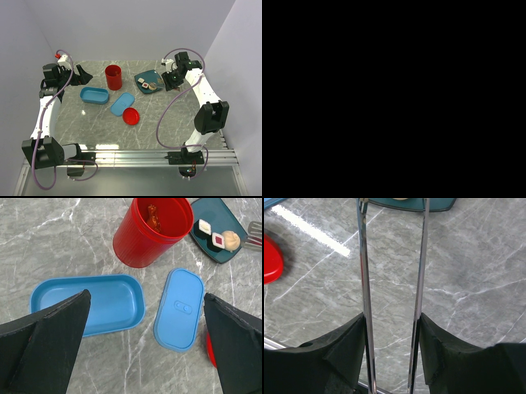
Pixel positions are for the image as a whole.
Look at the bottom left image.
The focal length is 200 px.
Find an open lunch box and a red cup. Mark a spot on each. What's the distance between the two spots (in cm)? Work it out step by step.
Open lunch box: at (111, 303), depth ≈ 39.3 cm
Red cup: at (145, 247), depth ≈ 34.6 cm
Gap across the image ≈ 12.5 cm
Depth gap = 39.3 - 34.6 = 4.7 cm
Straight-line distance = sqrt(gap across the image^2 + depth gap^2) = sqrt(12.5^2 + 4.7^2) = 13.4 cm
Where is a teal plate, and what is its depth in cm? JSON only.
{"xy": [216, 208], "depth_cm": 58.6}
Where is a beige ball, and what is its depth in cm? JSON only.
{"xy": [231, 241], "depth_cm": 53.4}
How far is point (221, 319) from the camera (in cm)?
11.1
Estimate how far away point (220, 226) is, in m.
0.574
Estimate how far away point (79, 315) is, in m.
0.130
